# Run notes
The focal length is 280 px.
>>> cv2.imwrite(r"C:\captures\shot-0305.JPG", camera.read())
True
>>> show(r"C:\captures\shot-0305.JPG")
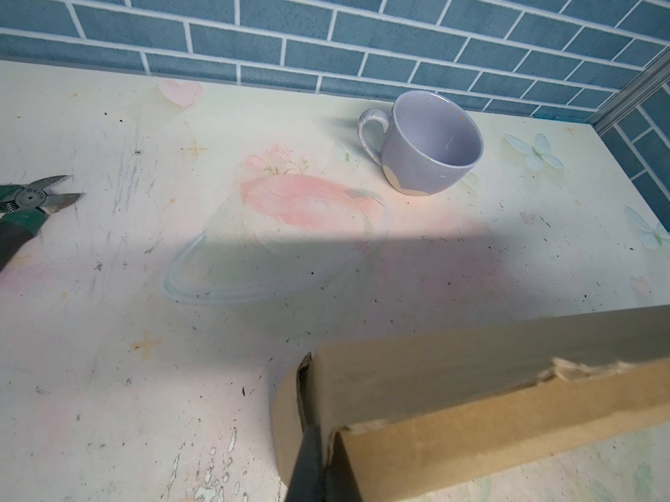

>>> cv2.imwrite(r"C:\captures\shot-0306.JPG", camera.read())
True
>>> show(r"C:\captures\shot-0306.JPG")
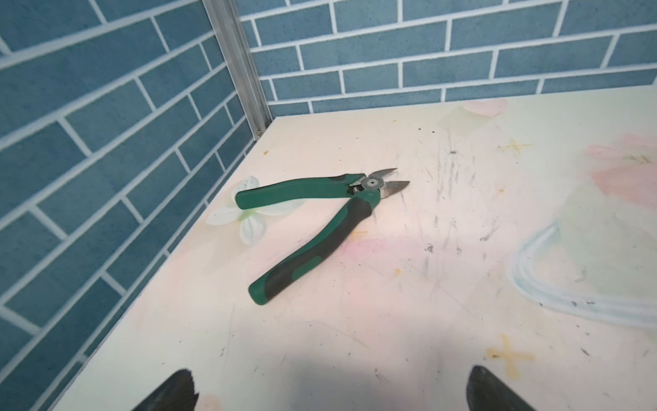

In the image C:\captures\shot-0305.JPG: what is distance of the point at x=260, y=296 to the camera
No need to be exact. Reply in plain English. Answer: The point at x=260, y=296 sits 27 centimetres from the camera.
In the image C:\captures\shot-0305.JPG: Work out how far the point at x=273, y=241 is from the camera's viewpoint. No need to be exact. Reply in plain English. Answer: Measured from the camera, the point at x=273, y=241 is 30 centimetres away.
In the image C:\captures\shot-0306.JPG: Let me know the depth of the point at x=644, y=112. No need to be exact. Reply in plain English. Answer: Seen from the camera, the point at x=644, y=112 lies at a depth of 30 centimetres.
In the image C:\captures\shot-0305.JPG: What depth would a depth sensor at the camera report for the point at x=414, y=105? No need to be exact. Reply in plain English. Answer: The camera's distance to the point at x=414, y=105 comes out to 37 centimetres.
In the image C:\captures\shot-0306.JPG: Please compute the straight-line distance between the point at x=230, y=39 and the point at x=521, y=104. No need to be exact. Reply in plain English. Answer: Measured in 3D, the distance from the point at x=230, y=39 to the point at x=521, y=104 is 41 centimetres.
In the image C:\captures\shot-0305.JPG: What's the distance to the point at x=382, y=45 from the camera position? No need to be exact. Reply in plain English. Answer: Looking through the camera, the point at x=382, y=45 is about 44 centimetres away.
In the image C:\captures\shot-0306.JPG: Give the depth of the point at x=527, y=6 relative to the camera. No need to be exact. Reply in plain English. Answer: The distance from the camera to the point at x=527, y=6 is 33 centimetres.
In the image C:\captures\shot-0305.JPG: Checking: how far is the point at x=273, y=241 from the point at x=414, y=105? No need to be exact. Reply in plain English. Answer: Straight-line distance, the point at x=273, y=241 to the point at x=414, y=105: 24 centimetres.
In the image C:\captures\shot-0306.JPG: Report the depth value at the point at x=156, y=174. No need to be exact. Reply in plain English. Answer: In camera coordinates, the point at x=156, y=174 has a depth of 35 centimetres.
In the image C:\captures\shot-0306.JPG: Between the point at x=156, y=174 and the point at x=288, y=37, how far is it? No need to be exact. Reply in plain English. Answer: The distance from the point at x=288, y=37 to the point at x=156, y=174 is 26 centimetres.
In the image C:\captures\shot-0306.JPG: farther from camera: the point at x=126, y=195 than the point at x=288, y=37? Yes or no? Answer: No
